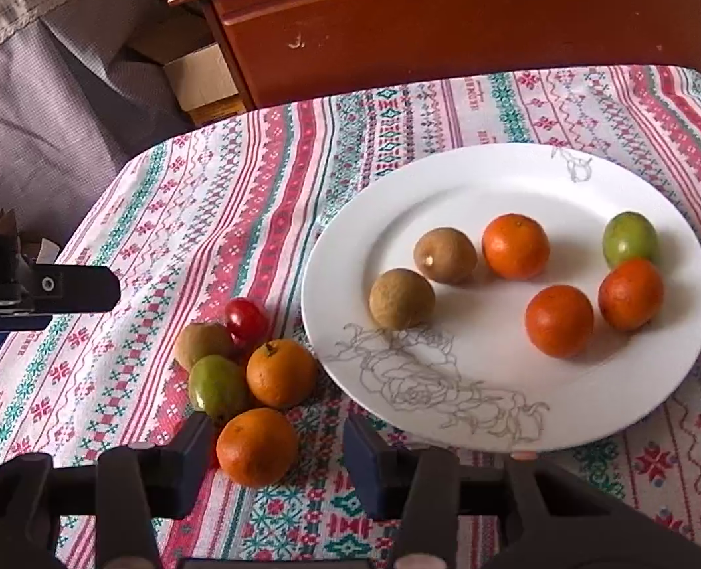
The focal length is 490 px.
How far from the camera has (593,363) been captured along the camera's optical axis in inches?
7.26

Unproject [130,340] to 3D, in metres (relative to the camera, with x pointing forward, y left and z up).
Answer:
(0.269, 0.128, -0.033)

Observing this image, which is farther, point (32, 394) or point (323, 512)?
point (32, 394)

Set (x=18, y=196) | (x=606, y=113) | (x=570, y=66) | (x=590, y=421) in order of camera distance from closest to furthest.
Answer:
(x=590, y=421) < (x=606, y=113) < (x=570, y=66) < (x=18, y=196)

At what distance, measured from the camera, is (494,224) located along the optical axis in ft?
0.742

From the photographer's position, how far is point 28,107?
490 millimetres

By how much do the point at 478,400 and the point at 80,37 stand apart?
57.0cm

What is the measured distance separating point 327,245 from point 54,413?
7.28 inches

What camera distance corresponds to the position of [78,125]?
0.513 meters

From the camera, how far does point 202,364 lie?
21.3 cm

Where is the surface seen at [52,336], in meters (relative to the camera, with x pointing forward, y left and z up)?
(0.291, 0.201, -0.034)

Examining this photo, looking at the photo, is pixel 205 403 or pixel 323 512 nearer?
pixel 323 512

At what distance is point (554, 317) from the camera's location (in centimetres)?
18.1

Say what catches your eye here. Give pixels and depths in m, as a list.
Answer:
- orange (258, 446): 0.174 m

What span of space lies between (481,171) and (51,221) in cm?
56.9

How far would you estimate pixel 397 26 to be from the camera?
364mm

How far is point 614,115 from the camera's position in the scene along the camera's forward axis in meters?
0.317

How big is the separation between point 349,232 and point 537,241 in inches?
4.13
